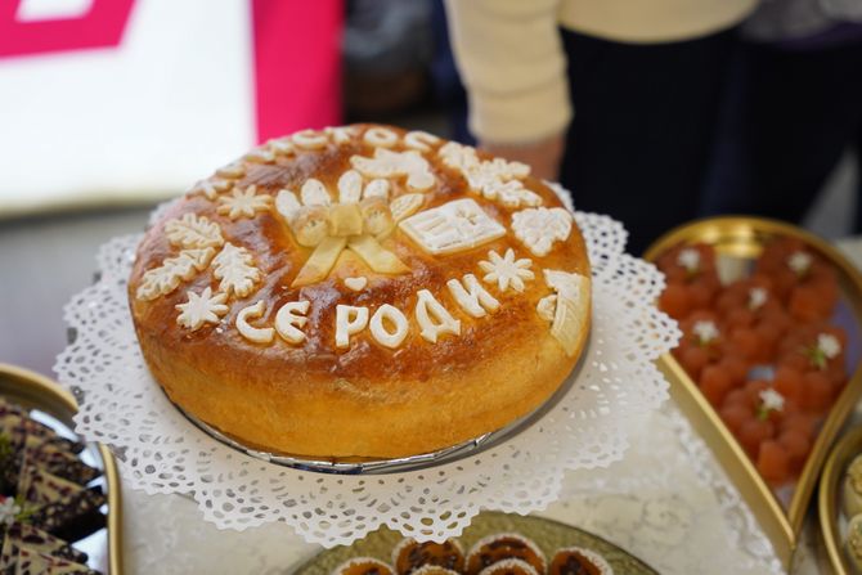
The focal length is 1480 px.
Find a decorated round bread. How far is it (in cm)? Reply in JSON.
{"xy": [360, 295], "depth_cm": 88.4}
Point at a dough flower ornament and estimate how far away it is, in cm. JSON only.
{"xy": [345, 223], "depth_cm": 91.4}
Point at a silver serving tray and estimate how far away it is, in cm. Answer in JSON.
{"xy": [413, 459], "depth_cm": 87.1}
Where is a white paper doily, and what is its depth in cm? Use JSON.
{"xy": [380, 495], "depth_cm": 85.4}
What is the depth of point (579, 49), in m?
1.246
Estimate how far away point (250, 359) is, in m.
0.860
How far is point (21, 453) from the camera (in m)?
0.947
